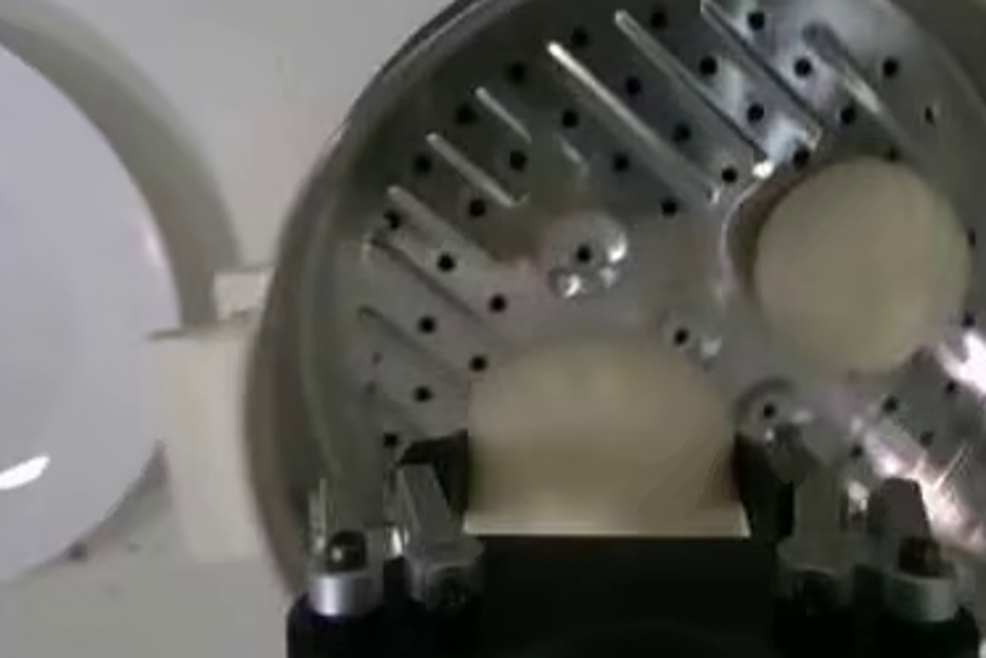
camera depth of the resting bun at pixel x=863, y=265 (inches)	11.5
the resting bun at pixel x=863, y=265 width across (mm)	73
